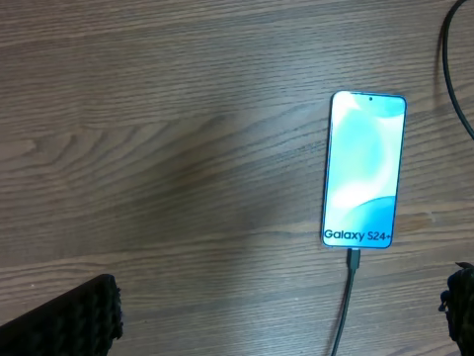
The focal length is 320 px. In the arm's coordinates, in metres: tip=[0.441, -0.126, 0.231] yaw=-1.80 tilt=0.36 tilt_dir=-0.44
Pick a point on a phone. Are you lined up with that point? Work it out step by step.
Phone: pixel (366, 133)
Going straight down, the gripper lands at: (254, 188)
Gap right in the picture: about 0.112 m
Gap up in the picture: about 0.058 m
Picture right, in the arm's axes = (cos(yaw), sin(yaw)) = (cos(-1.80), sin(-1.80)) = (-0.227, -0.974)
Picture up, in the arm's axes = (-sin(yaw), cos(yaw)) = (0.974, -0.227)
Move = gap right * picture right + gap up * picture up = 0.112 * (-0.227, -0.974) + 0.058 * (0.974, -0.227) = (0.031, -0.122) m
Goal = tip + move = (0.441, -0.126) + (0.031, -0.122) = (0.472, -0.248) m
Distance to move = sqrt(0.031^2 + (-0.122)^2) = 0.126 m
Lined up (within 0.02 m)? 0.126 >= 0.02, so no
